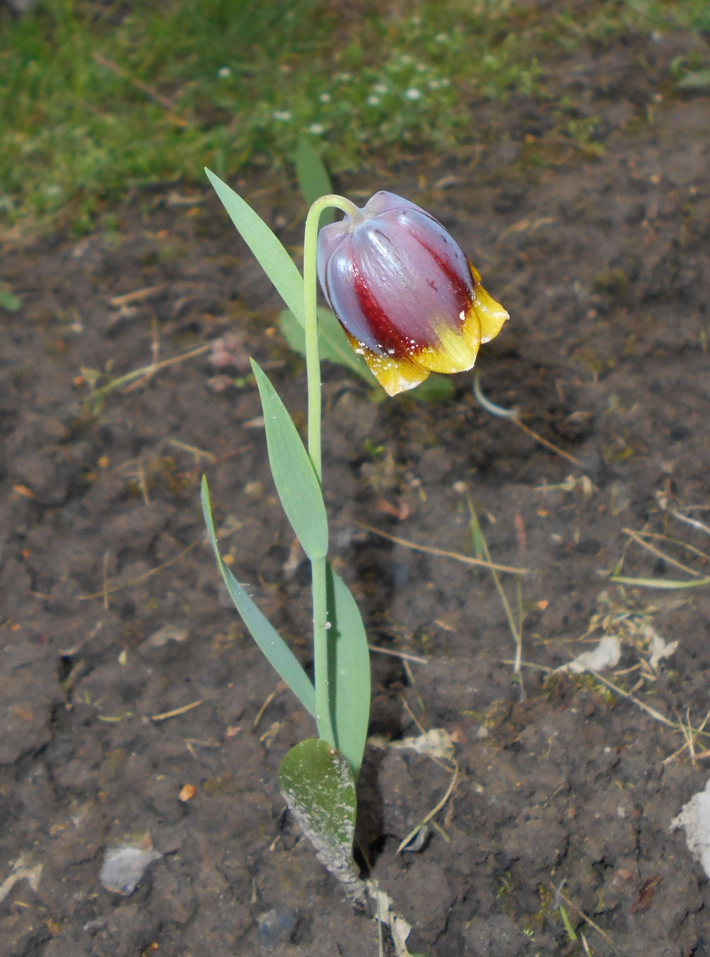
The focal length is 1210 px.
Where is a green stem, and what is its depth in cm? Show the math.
Position in the image: (315, 455)
Endpoints: (315, 203), (334, 746)
Apparent size = sqrt((334 - 315)^2 + (746 - 203)^2) = 543 px
Actual size ≈ 8.4 cm
Depth = focal length * actual size / apparent size = 1210 * 8.4 / 543 = 18.7 cm
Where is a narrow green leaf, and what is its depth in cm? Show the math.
Position in the image: (260, 623)
Endpoints: (203, 476), (314, 717)
Apparent size = sqrt((314 - 203)^2 + (717 - 476)^2) = 265 px
Actual size ≈ 4.4 cm
Depth = focal length * actual size / apparent size = 1210 * 4.4 / 265 = 20.1 cm
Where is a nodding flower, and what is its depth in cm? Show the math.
Position in the image: (404, 293)
Endpoints: (346, 214), (463, 369)
Apparent size = sqrt((463 - 346)^2 + (369 - 214)^2) = 194 px
Actual size ≈ 2.9 cm
Depth = focal length * actual size / apparent size = 1210 * 2.9 / 194 = 18.1 cm
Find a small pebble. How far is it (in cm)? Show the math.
Position in the image: (125, 867)
Endpoints: (103, 885), (152, 848)
Apparent size = sqrt((152 - 103)^2 + (885 - 848)^2) = 61 px
Actual size ≈ 1.1 cm
Depth = focal length * actual size / apparent size = 1210 * 1.1 / 61 = 21.8 cm
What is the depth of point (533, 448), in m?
0.289
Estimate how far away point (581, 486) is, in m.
0.279
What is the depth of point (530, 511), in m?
0.276
